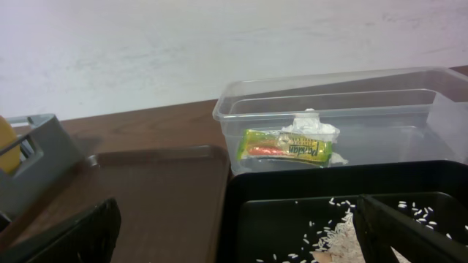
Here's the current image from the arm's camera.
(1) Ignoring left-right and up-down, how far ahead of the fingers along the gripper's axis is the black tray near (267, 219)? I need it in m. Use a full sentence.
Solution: Projected onto the approach axis, the distance from the fingertips to the black tray near (267, 219) comes to 0.143 m.
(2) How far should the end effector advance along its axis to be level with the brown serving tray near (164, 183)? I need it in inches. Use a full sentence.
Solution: The approach-axis offset between the TCP and the brown serving tray near (164, 183) is 9.2 in.
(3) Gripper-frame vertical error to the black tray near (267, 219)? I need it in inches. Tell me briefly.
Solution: The gripper should go 5.7 in down.
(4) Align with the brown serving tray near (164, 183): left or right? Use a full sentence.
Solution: From the hand's current position, the brown serving tray near (164, 183) is to the left.
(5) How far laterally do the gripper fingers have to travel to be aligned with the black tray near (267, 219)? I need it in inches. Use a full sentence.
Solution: The lateral offset of the black tray near (267, 219) from the gripper fingertips is 1.6 in right.
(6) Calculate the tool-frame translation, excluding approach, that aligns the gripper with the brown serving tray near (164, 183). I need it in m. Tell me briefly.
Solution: It's 0.107 m left and 0.162 m down.
